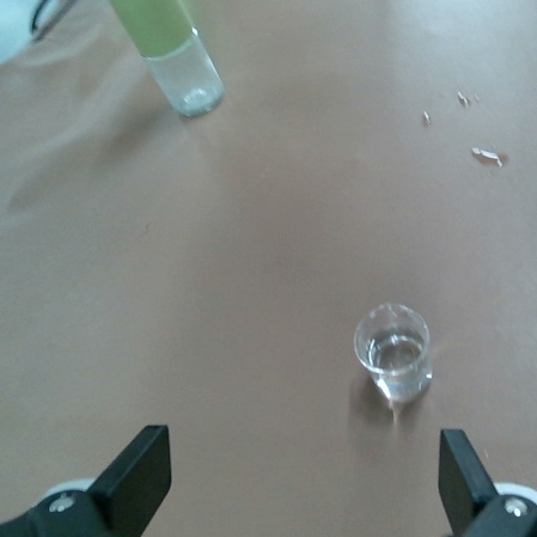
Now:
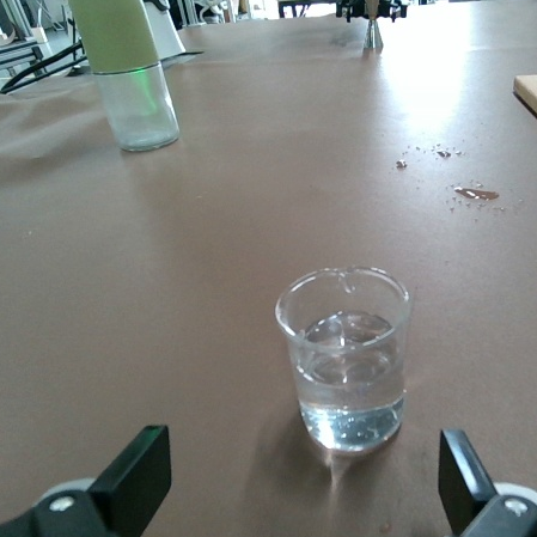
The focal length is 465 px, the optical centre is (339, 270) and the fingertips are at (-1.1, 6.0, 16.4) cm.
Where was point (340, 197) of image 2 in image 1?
[376, 169]
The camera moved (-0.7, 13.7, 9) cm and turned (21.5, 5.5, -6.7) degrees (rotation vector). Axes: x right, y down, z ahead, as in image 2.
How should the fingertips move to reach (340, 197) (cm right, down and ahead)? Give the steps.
Same point in image 1: (376, 169)
Lens distortion: small
With the camera's turn undone = (376, 169) rotated by (-21.5, -5.5, 6.7) degrees = (332, 348)
Shift in y = 348 - 197 = 151 px
Pixels from centre = 348 - 270 = 78 px
Depth = (focal length * move down - pixels from centre * move ahead) / shift = (465 * 13.7 - 78 * 9) / 151 = (6370.5 - 702) / 151 = 5668.5 / 151 = 37.5 cm
Right of the camera = (x - centre x) * depth / focal length = (340 - 339) * 37.5 / 465 = 0.1 cm
Down from the camera = (y - centre y) * depth / focal length = (197 - 270) * 37.5 / 465 = -5.9 cm
Offset = (right, down, depth) - fingertips = (0.1, -5.9, 37.5) - (-1.1, 6.0, 16.4) = (1.2, -11.9, 21.1) cm
Would the fingertips close on that exact spot? no
